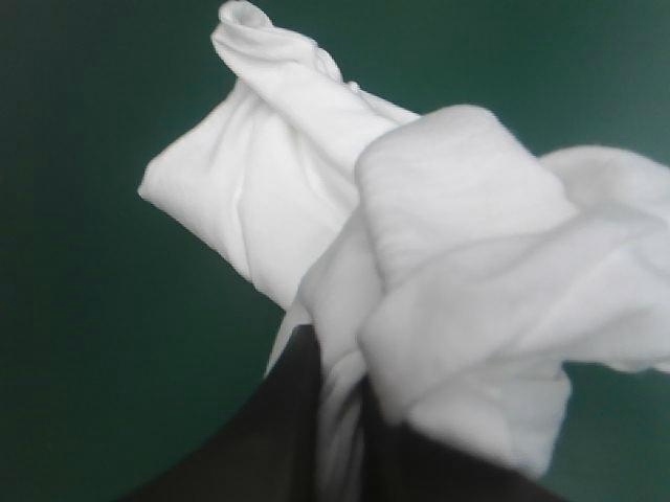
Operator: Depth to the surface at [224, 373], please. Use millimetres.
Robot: 322 mm.
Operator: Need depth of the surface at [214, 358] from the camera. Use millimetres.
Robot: 327 mm.
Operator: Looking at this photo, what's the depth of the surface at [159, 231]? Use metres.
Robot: 0.361 m.
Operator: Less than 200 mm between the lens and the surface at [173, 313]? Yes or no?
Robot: No.
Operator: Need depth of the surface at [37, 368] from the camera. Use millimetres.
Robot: 392 mm.
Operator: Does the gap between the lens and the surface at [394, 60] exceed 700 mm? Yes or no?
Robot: No.
